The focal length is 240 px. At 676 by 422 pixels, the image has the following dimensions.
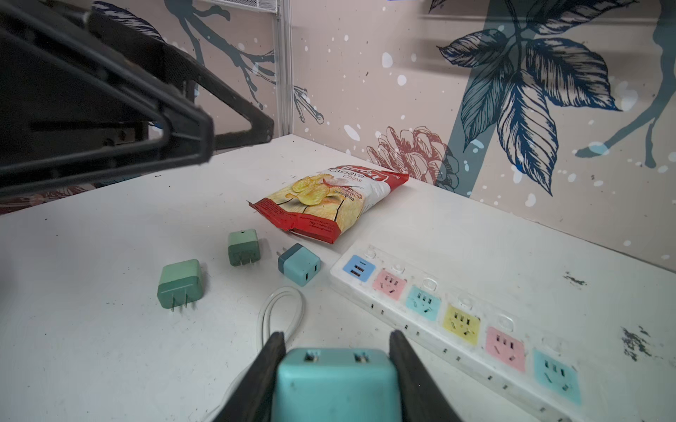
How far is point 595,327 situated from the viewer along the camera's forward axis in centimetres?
30.1

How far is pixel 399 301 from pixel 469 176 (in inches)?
16.91

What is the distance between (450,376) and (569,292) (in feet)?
0.814

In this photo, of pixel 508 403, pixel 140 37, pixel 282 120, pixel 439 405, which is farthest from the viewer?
pixel 282 120

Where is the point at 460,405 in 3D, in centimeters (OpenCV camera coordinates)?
(11.6, 17.4, 22.2)

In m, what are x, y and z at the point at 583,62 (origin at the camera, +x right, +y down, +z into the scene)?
(0.427, -0.235, 0.409)

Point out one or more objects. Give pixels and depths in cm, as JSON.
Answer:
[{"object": "teal plug", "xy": [336, 383], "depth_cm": 7.2}]

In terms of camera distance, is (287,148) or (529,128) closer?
(529,128)

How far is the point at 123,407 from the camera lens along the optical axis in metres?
0.203

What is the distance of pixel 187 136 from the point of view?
0.259 feet

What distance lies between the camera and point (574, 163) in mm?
458

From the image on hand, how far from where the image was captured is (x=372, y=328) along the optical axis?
0.275m

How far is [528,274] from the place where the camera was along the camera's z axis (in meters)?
0.367

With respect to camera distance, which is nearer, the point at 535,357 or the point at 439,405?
the point at 439,405

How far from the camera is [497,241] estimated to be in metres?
0.429

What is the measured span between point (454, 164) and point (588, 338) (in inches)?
15.41

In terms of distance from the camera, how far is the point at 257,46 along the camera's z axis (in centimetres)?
70.2

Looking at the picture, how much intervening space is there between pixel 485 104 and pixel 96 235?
0.751m
